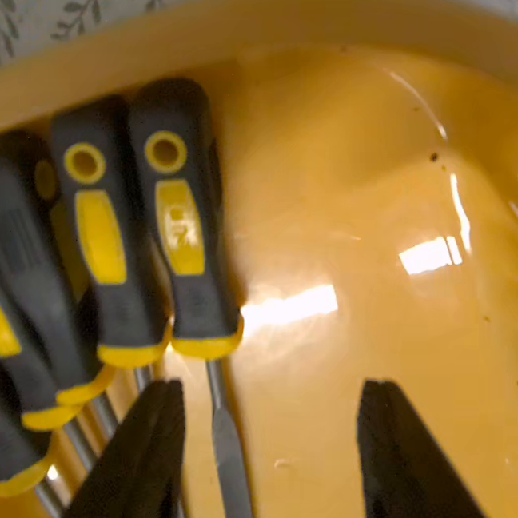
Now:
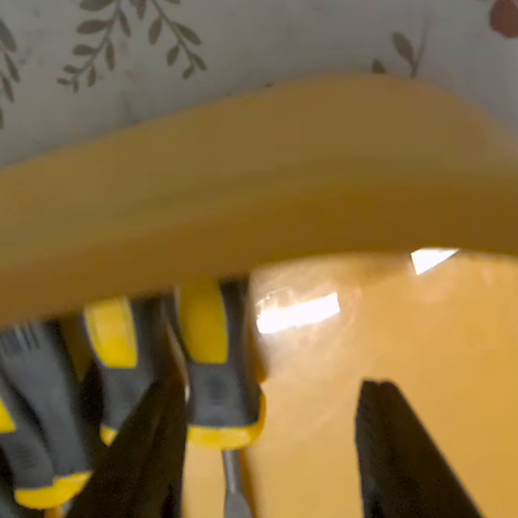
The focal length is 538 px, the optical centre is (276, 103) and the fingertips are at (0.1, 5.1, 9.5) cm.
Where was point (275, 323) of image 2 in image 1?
[251, 249]
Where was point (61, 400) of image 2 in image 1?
[61, 316]
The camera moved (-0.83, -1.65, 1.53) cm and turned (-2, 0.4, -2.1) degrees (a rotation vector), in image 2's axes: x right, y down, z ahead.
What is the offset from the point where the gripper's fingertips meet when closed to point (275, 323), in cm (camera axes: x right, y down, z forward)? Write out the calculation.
Match in image 1: (251, 249)
Lens distortion: small
With the camera's turn undone = (251, 249) rotated by (2, -0.4, 2.1) degrees = (243, 228)
Parallax in y = 228 - 323 = -95 px
Pixels from centre = 228 - 103 = 125 px
Depth = (focal length * move down - pixels from centre * move ahead) / parallax = (538 * (-1.65) - 125 * 1.53) / (-95) = (-887.7 - 191.25) / (-95) = -1078.95 / (-95) = 11.4 cm
Right of the camera ~ 0.0 cm
Down from the camera ~ 4.4 cm
From the fingertips = (right, down, depth) - fingertips = (0.0, 4.4, 11.4) - (0.1, 5.1, 9.5) = (-0.1, -0.7, 1.9) cm
Between the fingers? no
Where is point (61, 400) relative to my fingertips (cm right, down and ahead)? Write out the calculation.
Match in image 1: (61, 316)
Lens distortion: small
With the camera's turn undone = (61, 316) rotated by (2, -0.4, 2.1) degrees = (52, 287)
Parallax in y = 287 - 400 = -113 px
Pixels from centre = 287 - 103 = 184 px
Depth = (focal length * move down - pixels from centre * move ahead) / parallax = (538 * (-1.65) - 184 * 1.53) / (-113) = (-887.7 - 281.52) / (-113) = -1169.22 / (-113) = 10.3 cm
Right of the camera ~ -4.1 cm
Down from the camera ~ 5.3 cm
From the fingertips = (right, down, depth) - fingertips = (-4.1, 5.3, 10.3) - (0.1, 5.1, 9.5) = (-4.2, 0.2, 0.8) cm
Between the fingers? maybe
